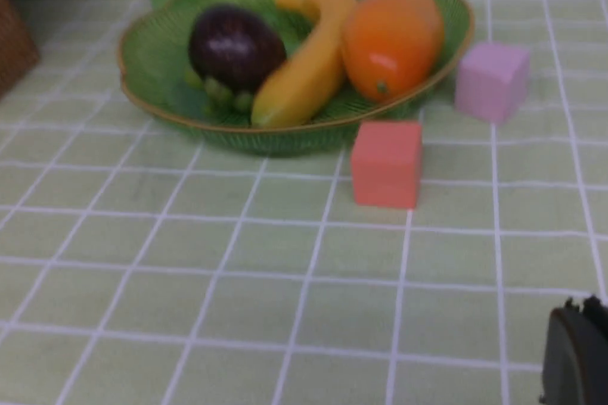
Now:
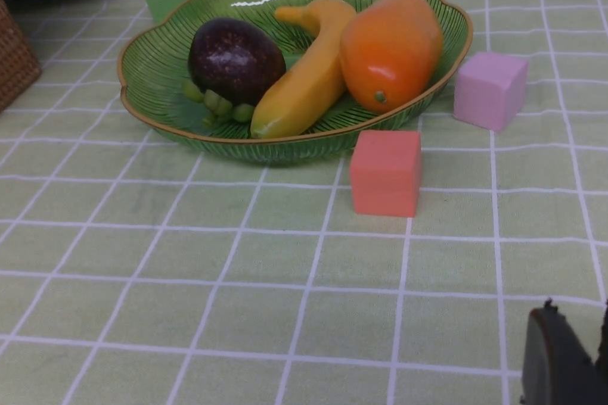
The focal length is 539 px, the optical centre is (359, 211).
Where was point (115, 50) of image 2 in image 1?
[114, 36]
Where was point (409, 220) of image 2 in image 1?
[410, 212]
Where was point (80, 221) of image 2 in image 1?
[80, 208]
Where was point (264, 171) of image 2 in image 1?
[264, 161]
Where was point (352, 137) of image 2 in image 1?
[353, 128]
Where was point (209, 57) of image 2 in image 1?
[209, 44]
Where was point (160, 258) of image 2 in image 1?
[160, 247]
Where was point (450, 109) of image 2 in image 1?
[451, 101]
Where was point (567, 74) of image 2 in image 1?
[569, 67]
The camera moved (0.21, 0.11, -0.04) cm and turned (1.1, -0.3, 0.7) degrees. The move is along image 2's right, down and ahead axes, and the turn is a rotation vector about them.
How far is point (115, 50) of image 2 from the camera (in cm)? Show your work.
Same point in image 1: (114, 36)
Lens distortion: small
Corrected for the turn = (114, 36) rotated by (-1.1, 0.3, -0.7) degrees = (117, 51)
Shift in x = 117 - 115 = 2 px, too small to triangulate
Depth by eye ≈ 48.0 cm
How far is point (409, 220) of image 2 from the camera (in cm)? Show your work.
Same point in image 1: (410, 212)
Lens distortion: small
Corrected for the turn = (410, 212) rotated by (-1.1, 0.3, -0.7) degrees = (413, 222)
Shift in x = 413 - 409 = 4 px, too small to triangulate
Depth by eye ≈ 30.2 cm
